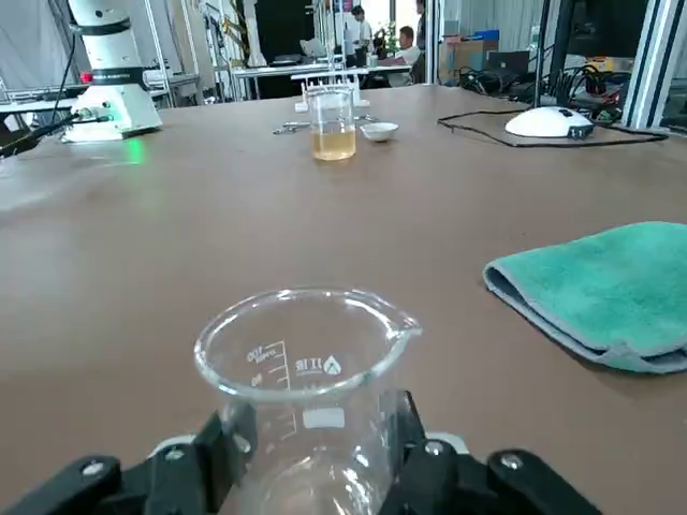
The camera is separated from the small white dish at (377, 130) by 75 cm.
The folded green cloth at (601, 284) sits 25 cm from the camera.
The range from the camera to the spot at pixel (393, 161) is 62 cm.
The Euclidean distance from the spot at pixel (427, 271) to the spot at pixel (393, 161) measures 35 cm.
In camera coordinates, the spot at pixel (269, 443) has a depth of 12 cm.
The camera sees the spot at pixel (273, 104) at a depth of 146 cm.
